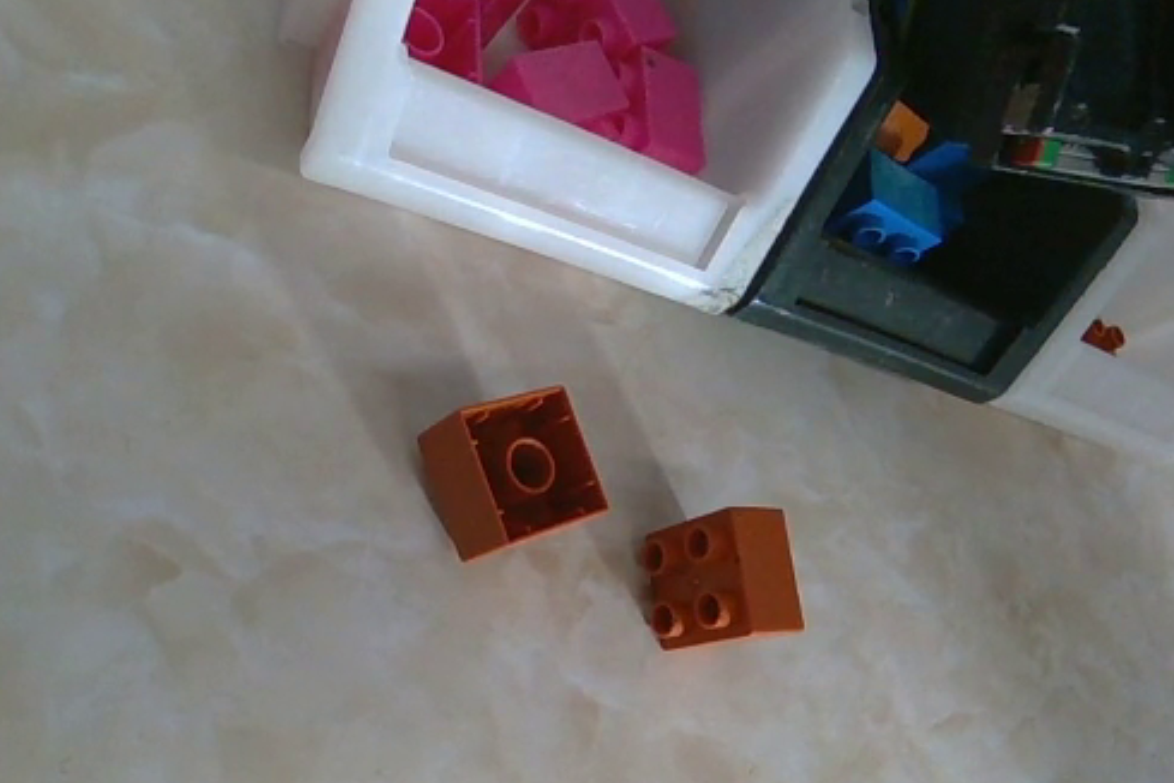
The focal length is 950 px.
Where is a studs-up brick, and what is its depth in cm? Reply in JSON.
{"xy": [719, 575], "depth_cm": 23.1}
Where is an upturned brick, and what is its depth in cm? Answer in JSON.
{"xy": [514, 474], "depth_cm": 22.1}
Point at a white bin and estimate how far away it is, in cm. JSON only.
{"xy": [514, 171], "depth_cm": 20.9}
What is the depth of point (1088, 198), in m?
0.283
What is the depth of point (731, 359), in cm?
29.0
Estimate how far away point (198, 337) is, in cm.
20.3
